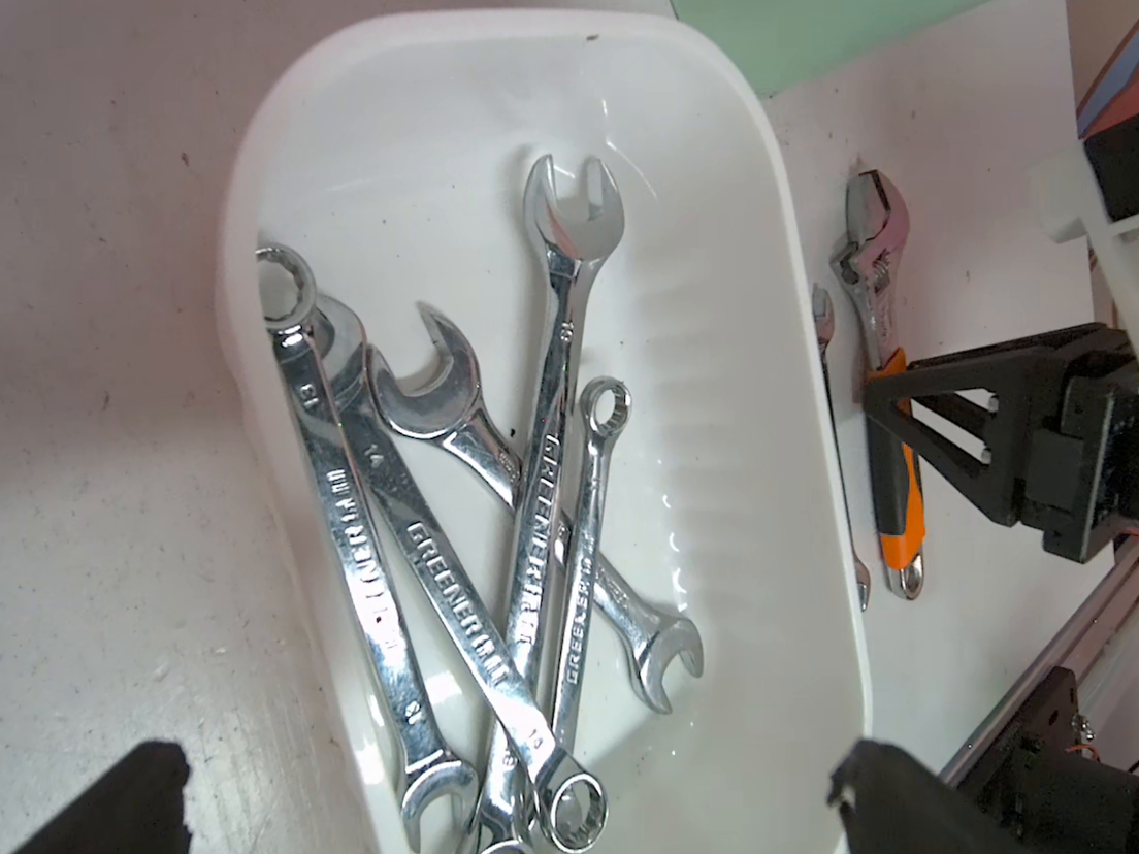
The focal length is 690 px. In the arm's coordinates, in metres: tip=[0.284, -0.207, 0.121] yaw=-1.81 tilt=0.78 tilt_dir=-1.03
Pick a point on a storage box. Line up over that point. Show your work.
Storage box: at (796, 298)
Going straight down, the gripper lands at: (277, 615)
Gap right in the picture ~ 0.137 m
Gap up in the picture ~ 0.084 m
Picture right, in the arm's axes = (cos(yaw), sin(yaw)) = (cos(-1.81), sin(-1.81)) = (-0.237, -0.972)
Picture up, in the arm's axes = (-sin(yaw), cos(yaw)) = (0.972, -0.237)
Move = gap right * picture right + gap up * picture up = 0.137 * (-0.237, -0.972) + 0.084 * (0.972, -0.237) = (0.049, -0.153) m
New position = tip + move = (0.284, -0.207) + (0.049, -0.153) = (0.333, -0.360) m
Distance to move = sqrt(0.049**2 + (-0.153)**2) = 0.161 m
Lined up before the move (within 0.02 m)? 0.161 >= 0.02, so no
